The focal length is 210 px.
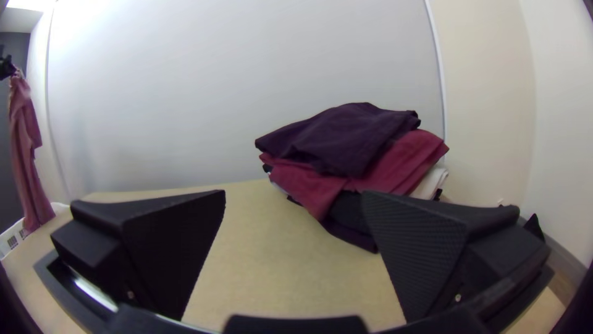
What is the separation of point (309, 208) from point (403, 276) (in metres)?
0.252

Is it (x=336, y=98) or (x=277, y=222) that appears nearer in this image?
(x=277, y=222)

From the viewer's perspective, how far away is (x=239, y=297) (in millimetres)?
192

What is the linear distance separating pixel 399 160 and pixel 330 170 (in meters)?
0.097

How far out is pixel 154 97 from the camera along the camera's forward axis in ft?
1.896

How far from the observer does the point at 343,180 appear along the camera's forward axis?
283mm

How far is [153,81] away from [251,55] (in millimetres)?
349

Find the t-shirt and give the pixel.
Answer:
(26, 142)

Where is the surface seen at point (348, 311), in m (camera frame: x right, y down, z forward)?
(0.052, 0.171, 0.158)

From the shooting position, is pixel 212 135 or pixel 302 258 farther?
pixel 212 135

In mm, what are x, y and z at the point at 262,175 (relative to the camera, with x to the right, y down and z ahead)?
(-106, 102, 639)

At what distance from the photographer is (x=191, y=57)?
0.560m

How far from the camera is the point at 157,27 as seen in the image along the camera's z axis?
0.527 meters

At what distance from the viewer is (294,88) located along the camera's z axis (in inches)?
23.44

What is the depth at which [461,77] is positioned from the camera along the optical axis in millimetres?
516

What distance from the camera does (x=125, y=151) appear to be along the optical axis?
1.997 ft

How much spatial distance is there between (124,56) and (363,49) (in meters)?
0.835

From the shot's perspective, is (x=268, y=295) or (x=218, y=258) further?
(x=218, y=258)
